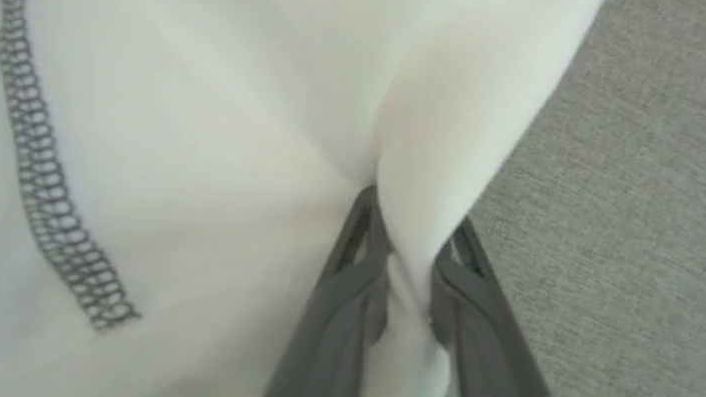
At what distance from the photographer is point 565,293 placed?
0.127 metres

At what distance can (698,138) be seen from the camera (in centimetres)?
12.3

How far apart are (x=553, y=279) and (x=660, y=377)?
0.042m

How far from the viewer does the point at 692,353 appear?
0.429 ft

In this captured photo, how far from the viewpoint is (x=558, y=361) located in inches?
5.10

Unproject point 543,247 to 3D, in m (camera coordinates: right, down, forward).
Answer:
(0.050, 0.013, 0.126)

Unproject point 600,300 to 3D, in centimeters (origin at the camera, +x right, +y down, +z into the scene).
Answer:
(6.6, 2.7, 12.8)

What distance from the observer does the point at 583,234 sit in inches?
4.94

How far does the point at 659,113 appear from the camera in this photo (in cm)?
12.3

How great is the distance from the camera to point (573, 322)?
12.8 centimetres

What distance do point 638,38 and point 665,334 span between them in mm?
80

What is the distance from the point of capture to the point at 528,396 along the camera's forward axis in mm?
63

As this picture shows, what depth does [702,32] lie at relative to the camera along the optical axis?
0.121 meters

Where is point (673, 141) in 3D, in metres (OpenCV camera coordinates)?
(0.086, -0.015, 0.123)
